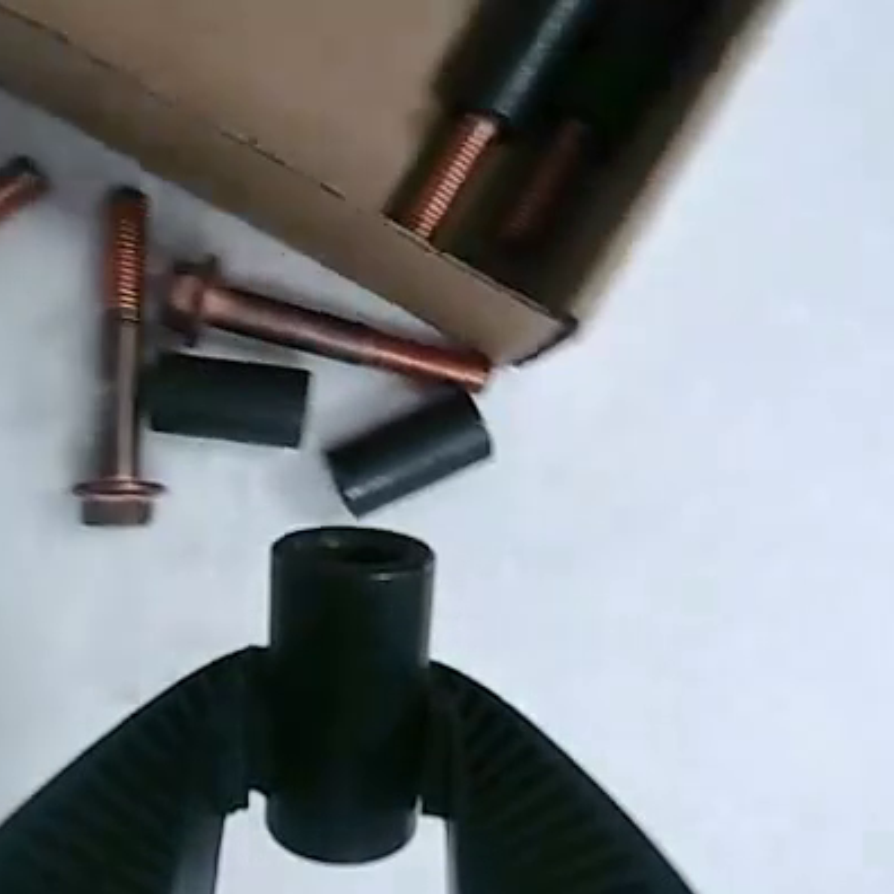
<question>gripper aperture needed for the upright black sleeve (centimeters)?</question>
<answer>2.1</answer>
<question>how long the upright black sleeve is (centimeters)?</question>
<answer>4.3</answer>
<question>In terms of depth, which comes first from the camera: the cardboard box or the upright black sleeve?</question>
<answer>upright black sleeve</answer>
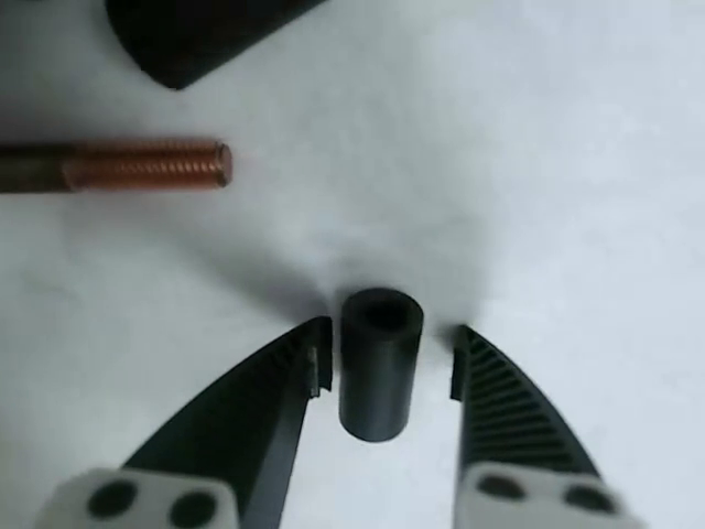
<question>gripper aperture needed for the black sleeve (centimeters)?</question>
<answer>1.8</answer>
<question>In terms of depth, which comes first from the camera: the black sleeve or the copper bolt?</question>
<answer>copper bolt</answer>
